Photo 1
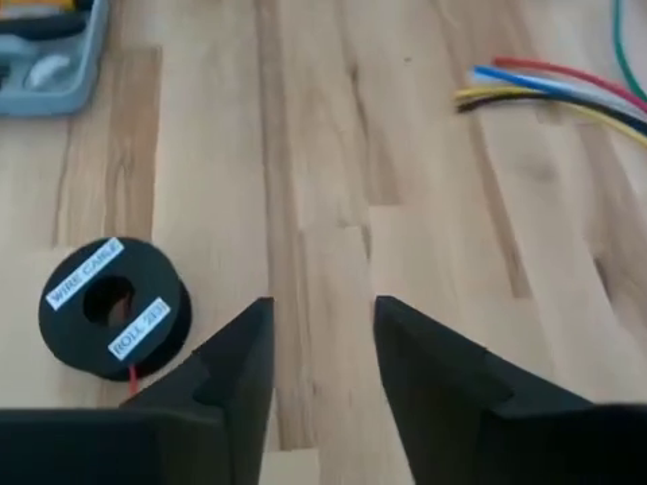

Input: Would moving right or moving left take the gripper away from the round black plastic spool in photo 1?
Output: Right.
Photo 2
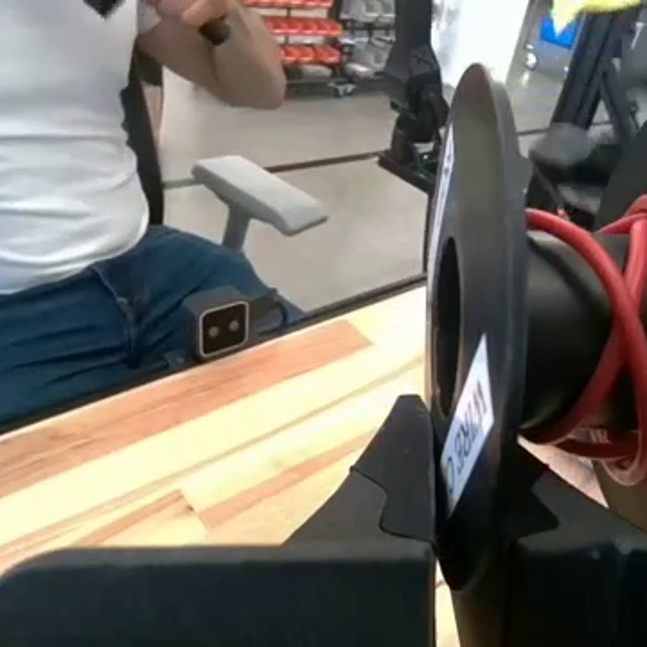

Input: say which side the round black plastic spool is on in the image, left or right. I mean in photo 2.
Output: Right.
